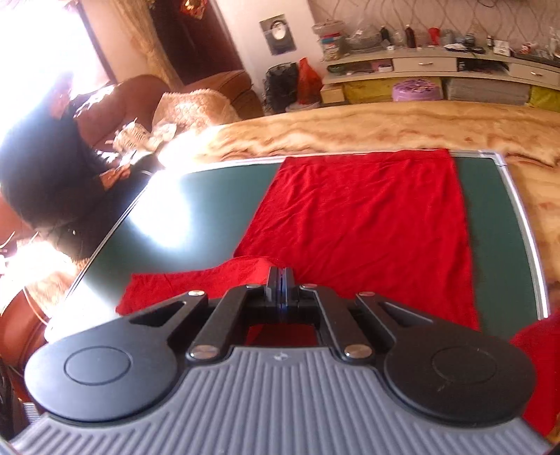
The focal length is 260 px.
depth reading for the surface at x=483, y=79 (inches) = 48.0
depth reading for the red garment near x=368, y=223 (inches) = 14.6
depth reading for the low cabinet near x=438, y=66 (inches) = 52.6
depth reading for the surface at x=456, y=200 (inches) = 13.4
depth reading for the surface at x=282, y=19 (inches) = 68.2
